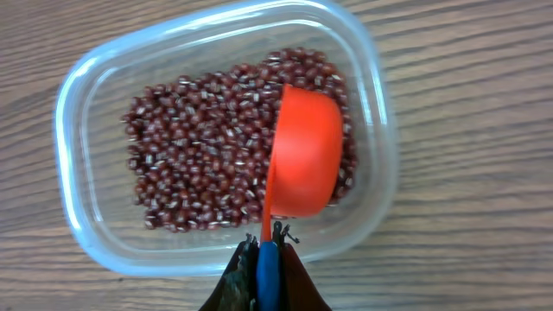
The axial distance from the jaws to the bowl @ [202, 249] is 8.2 centimeters.
Moving straight along its axis, the tool tip reaches the level of the orange scoop after 3.0 centimeters.
Laterally, the orange scoop lies away from the gripper tips by 0.6 centimeters to the right.
The side-to-side move that centers the gripper on the bowl is 5.2 centimeters to the left.
